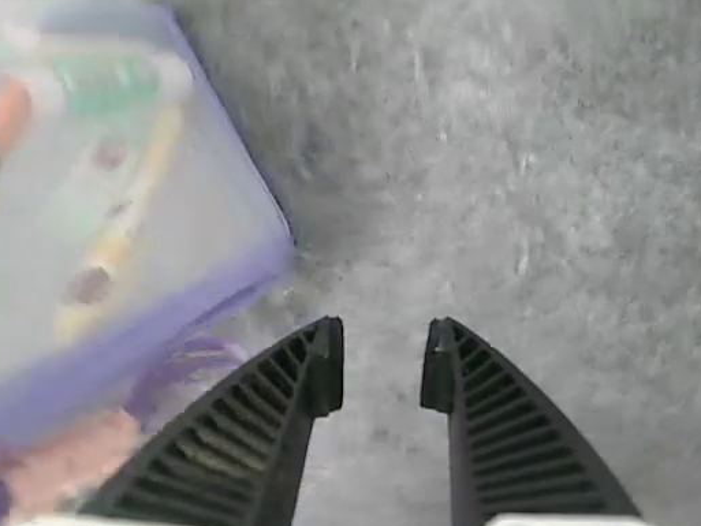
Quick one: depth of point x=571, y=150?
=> The camera is 25 cm from point x=571, y=150.
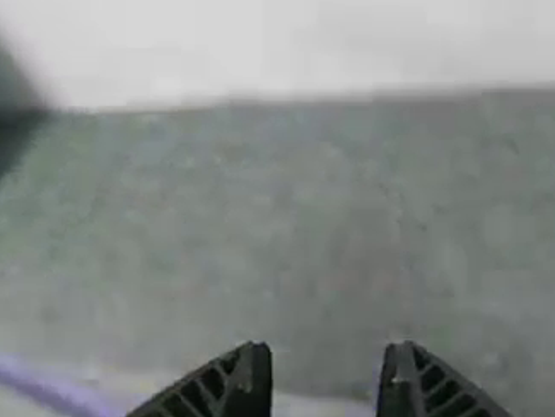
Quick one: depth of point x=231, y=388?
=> The camera is 11 cm from point x=231, y=388.
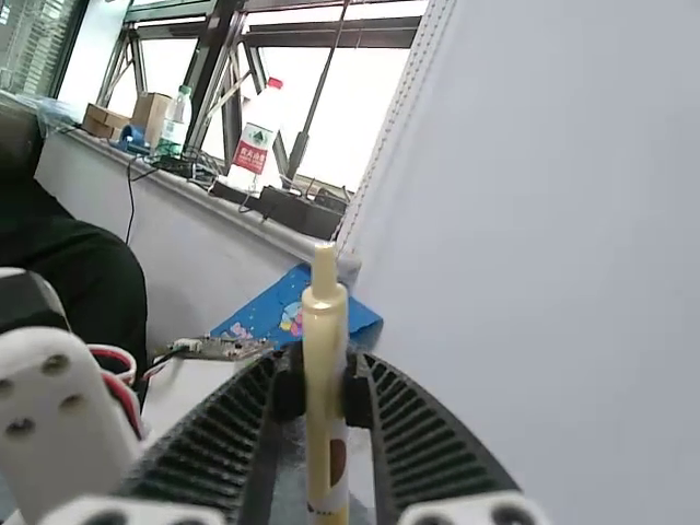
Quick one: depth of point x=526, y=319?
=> The camera is 52 cm from point x=526, y=319.
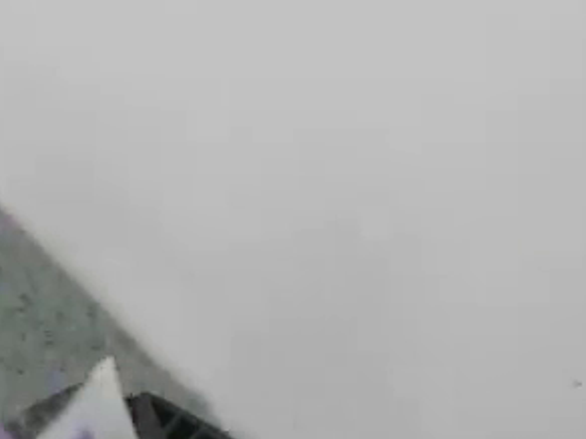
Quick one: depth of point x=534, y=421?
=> The camera is 35 cm from point x=534, y=421.
